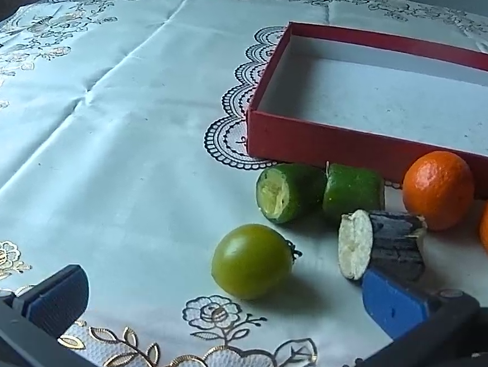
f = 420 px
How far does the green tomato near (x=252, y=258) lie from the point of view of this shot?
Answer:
6.8 inches
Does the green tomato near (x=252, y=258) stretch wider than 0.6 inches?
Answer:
Yes
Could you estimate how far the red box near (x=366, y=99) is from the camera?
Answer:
13.1 inches
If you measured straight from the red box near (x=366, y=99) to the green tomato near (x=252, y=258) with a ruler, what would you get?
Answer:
8.4 inches
